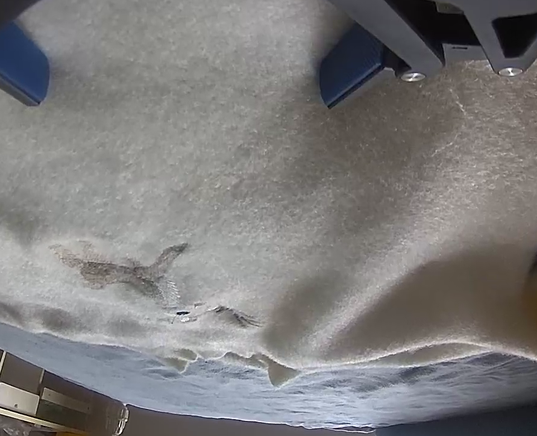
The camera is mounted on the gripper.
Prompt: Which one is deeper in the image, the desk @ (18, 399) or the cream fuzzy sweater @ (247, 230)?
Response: The desk

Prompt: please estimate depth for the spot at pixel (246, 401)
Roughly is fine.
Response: 84 centimeters

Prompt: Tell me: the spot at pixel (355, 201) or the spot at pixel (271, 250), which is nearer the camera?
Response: The spot at pixel (355, 201)

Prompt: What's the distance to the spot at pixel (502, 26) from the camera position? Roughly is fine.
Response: 8 centimeters

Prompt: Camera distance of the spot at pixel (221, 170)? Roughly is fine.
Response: 18 centimeters

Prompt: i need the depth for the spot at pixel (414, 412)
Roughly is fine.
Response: 86 centimeters

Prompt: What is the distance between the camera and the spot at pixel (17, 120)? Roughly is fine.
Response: 15 centimeters

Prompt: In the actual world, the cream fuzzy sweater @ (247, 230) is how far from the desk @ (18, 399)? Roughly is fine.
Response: 168 centimeters

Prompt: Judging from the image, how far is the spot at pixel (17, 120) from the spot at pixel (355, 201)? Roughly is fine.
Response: 14 centimeters

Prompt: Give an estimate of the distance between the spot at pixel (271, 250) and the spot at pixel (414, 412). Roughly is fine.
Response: 81 centimeters

